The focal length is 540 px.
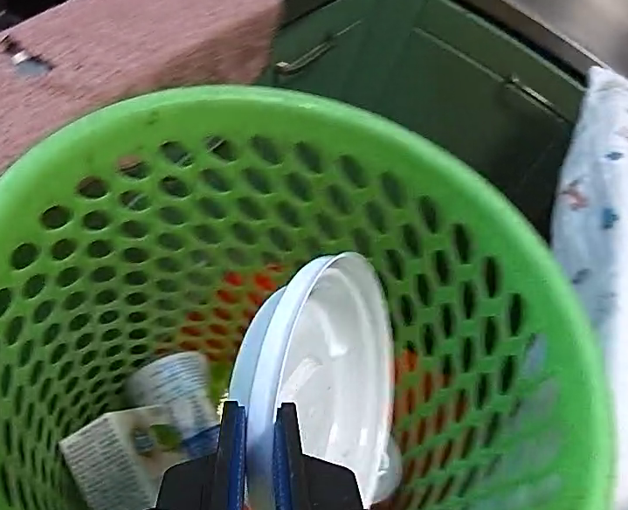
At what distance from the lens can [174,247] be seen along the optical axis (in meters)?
0.29

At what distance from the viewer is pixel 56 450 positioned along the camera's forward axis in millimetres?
252

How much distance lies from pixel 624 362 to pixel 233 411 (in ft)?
0.75

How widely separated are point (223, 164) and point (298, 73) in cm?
34.3

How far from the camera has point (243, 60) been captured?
1.274 feet

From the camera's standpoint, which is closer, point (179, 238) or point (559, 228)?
point (179, 238)

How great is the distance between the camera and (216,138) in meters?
0.26

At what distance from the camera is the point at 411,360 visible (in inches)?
12.43

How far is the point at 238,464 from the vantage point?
0.10 m

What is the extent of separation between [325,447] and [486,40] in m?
0.67

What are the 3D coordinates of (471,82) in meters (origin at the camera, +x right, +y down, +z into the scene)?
(0.232, -0.251, 0.737)

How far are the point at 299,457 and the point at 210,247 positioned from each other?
22.1 centimetres

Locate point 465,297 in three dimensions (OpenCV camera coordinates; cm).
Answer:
(8.1, 2.2, 28.1)

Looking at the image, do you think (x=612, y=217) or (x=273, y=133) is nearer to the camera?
(x=273, y=133)

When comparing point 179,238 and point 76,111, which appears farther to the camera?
point 179,238

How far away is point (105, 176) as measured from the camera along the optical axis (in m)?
0.22

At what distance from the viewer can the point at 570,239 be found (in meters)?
0.39

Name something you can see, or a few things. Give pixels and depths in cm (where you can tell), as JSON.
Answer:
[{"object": "white plastic lid", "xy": [326, 357], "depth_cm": 18.0}, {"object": "pink towel", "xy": [11, 113], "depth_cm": 23.0}, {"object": "green mesh basket", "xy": [99, 209]}]
